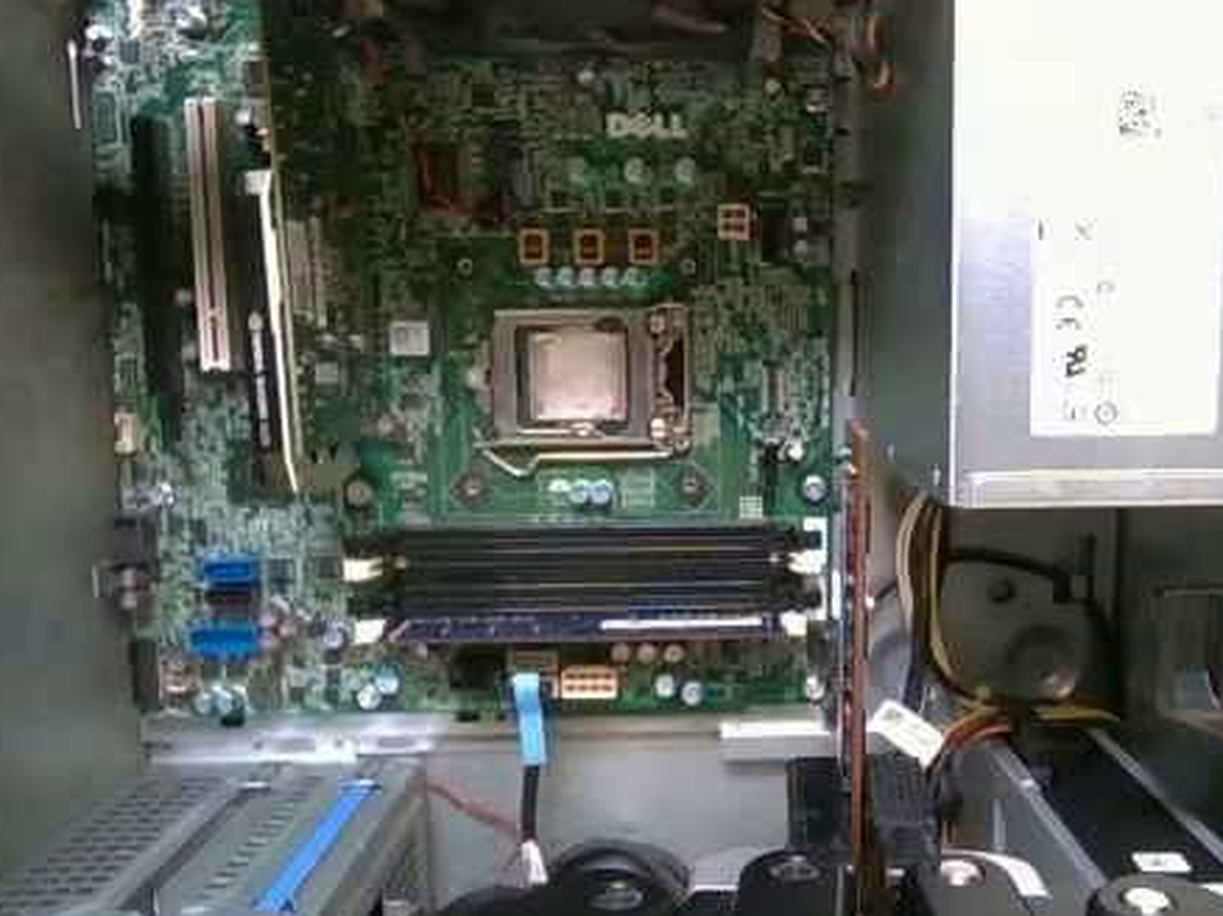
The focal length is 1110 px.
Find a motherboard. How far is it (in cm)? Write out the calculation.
Position in the image: (473, 330)
Opposite edges: (110, 329), (836, 313)
Span in the image = √((836 - 110)² + (329 - 313)²) = 726 px
Real span ≈ 24.4 cm
Depth = focal length · real span / span in the image = 1110 · 24.4 / 726 = 37.3 cm
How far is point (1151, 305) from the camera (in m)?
0.244
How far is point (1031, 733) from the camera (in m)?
0.345
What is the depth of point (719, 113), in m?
0.370
